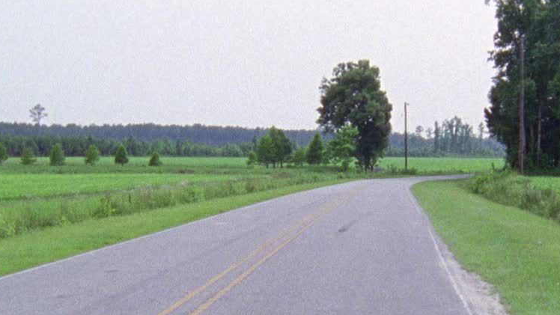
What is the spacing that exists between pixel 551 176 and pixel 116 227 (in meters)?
43.1

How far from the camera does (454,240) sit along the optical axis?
1711 cm

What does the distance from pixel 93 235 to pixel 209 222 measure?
481cm

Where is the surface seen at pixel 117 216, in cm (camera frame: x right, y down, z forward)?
(-573, 212, 2450)

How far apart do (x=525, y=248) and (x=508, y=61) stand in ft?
178

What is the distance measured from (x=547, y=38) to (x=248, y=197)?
37.5 meters

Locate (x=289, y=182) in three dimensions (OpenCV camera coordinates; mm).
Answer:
(785, 2111, 55857)

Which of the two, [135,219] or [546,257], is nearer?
[546,257]

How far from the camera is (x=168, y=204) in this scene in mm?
30723

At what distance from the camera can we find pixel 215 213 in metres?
26.3

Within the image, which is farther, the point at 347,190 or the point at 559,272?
the point at 347,190

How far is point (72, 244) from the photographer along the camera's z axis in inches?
644

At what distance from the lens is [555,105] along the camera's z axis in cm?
6407

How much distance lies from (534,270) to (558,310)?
10.8 feet

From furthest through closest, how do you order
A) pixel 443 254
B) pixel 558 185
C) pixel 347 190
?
1. pixel 347 190
2. pixel 558 185
3. pixel 443 254

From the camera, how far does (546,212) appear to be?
78.6 ft

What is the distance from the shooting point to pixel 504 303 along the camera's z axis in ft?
30.3

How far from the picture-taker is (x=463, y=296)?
9794mm

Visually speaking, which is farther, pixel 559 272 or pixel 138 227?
pixel 138 227

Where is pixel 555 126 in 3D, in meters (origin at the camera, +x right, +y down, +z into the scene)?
(27.07, -3.03, 65.67)

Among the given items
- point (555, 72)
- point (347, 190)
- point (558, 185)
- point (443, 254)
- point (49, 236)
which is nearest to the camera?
point (443, 254)

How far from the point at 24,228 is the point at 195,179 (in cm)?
4216

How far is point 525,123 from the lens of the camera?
65.7 metres
